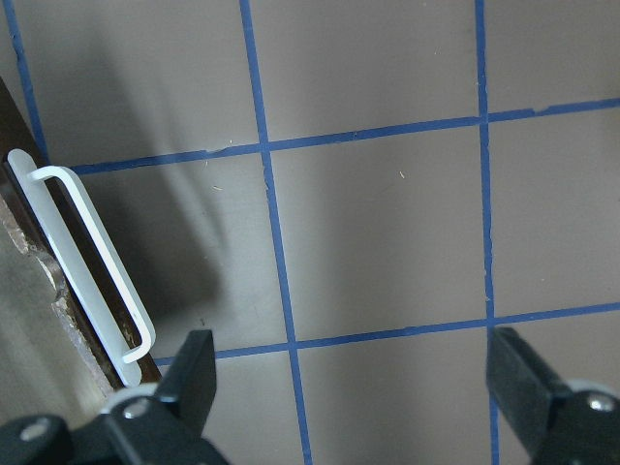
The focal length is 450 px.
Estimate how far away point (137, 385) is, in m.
0.367
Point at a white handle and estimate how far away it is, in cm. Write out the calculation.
Position in the image: (31, 176)
Edges: (42, 167), (138, 358)
Apparent size = √((138 - 42)² + (358 - 167)²) = 214 px
Actual size ≈ 16.3 cm
Depth = focal length · actual size / apparent size = 450 · 16.3 / 214 = 34.3 cm
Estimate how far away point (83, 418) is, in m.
0.404
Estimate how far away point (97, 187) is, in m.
0.492
